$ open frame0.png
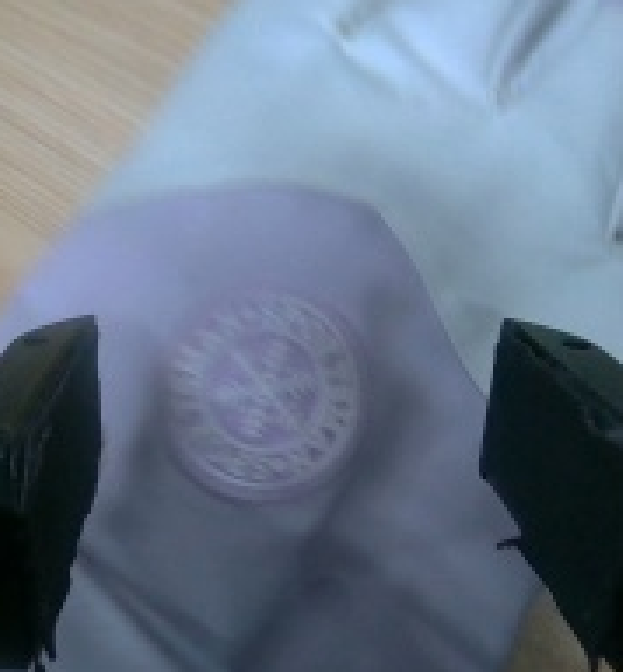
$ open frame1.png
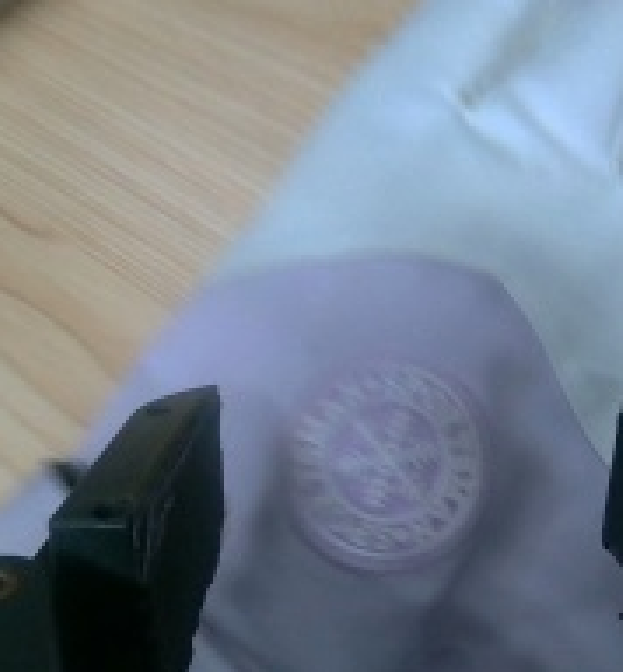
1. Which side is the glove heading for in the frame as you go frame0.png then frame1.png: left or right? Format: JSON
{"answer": "right"}
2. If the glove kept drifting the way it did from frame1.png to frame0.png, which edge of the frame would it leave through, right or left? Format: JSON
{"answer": "left"}
